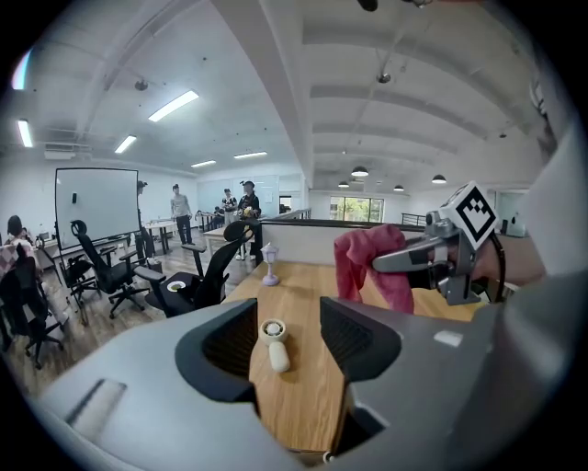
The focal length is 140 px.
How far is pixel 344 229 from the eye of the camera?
2.637 ft

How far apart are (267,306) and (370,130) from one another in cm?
534.5

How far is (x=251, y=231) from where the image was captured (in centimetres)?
98.3

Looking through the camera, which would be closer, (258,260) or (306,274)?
(306,274)

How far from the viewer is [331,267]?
2.665 ft

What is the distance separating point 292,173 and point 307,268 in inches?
198.94

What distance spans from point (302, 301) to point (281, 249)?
437mm

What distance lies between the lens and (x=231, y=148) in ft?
16.538

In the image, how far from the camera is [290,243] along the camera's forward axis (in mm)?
880

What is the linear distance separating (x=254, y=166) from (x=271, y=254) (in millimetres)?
5675

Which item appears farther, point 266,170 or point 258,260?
point 266,170

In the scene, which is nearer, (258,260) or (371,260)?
(371,260)

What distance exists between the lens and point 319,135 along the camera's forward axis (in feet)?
13.461

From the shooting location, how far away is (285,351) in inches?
10.78

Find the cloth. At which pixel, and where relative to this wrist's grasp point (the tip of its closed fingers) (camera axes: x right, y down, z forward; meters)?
(357,247), offset (0.087, -0.033, 0.075)

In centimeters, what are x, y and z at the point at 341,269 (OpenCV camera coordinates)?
(8.1, 5.9, 21.1)

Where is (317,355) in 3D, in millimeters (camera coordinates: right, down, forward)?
(68, 311, 281)

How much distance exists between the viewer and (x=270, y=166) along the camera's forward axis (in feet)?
17.204
